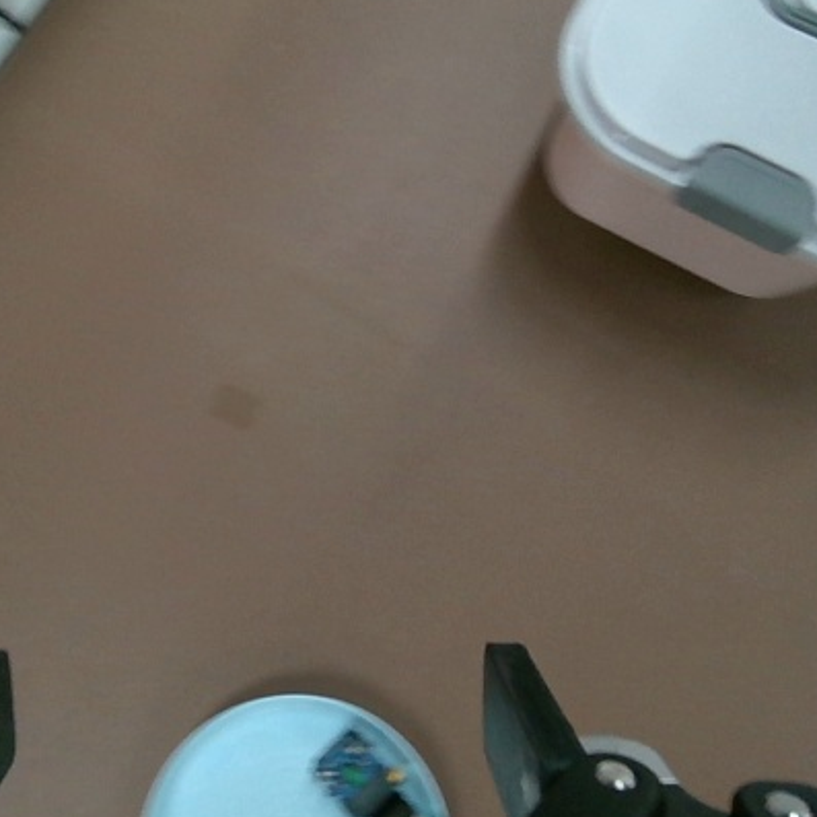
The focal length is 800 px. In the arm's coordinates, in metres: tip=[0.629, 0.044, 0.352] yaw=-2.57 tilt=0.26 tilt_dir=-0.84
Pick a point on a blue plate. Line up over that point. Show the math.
Blue plate: at (233, 807)
Going straight down, the gripper lands at: (313, 547)
Error right in the picture: about -0.053 m
Error up in the picture: about -0.157 m
Picture right, in the arm's axes = (cos(yaw), sin(yaw)) = (cos(-2.57), sin(-2.57)) = (-0.841, -0.541)
Picture up, in the arm's axes = (-sin(yaw), cos(yaw)) = (0.541, -0.841)
Move = error right * picture right + error up * picture up = -0.053 * (-0.841, -0.541) + (-0.157) * (0.541, -0.841) = (-0.040, 0.161) m
New position = tip + move = (0.629, 0.044) + (-0.040, 0.161) = (0.589, 0.205) m
Distance to move = sqrt((-0.040)^2 + 0.161^2) = 0.166 m
Lined up before moving (within 0.02 m)? 0.166 >= 0.02, so no
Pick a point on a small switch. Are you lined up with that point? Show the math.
Small switch: at (373, 787)
Going straight down, the gripper lands at: (313, 547)
Error right in the picture: about 0.032 m
Error up in the picture: about -0.136 m
Picture right, in the arm's axes = (cos(yaw), sin(yaw)) = (cos(-2.57), sin(-2.57)) = (-0.841, -0.541)
Picture up, in the arm's axes = (-sin(yaw), cos(yaw)) = (0.541, -0.841)
Move = error right * picture right + error up * picture up = 0.032 * (-0.841, -0.541) + (-0.136) * (0.541, -0.841) = (-0.100, 0.097) m
New position = tip + move = (0.629, 0.044) + (-0.100, 0.097) = (0.529, 0.141) m
Distance to move = sqrt((-0.100)^2 + 0.097^2) = 0.139 m
Lined up (within 0.02 m)? 0.139 >= 0.02, so no
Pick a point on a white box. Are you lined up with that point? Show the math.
White box: at (793, 87)
Going straight down, the gripper lands at: (313, 547)
Error right in the picture: about 0.254 m
Error up in the picture: about 0.232 m
Picture right, in the arm's axes = (cos(yaw), sin(yaw)) = (cos(-2.57), sin(-2.57)) = (-0.841, -0.541)
Picture up, in the arm's axes = (-sin(yaw), cos(yaw)) = (0.541, -0.841)
Move = error right * picture right + error up * picture up = 0.254 * (-0.841, -0.541) + 0.232 * (0.541, -0.841) = (-0.088, -0.333) m
New position = tip + move = (0.629, 0.044) + (-0.088, -0.333) = (0.541, -0.289) m
Distance to move = sqrt((-0.088)^2 + (-0.333)^2) = 0.344 m
Lined up (within 0.02 m)? 0.344 >= 0.02, so no
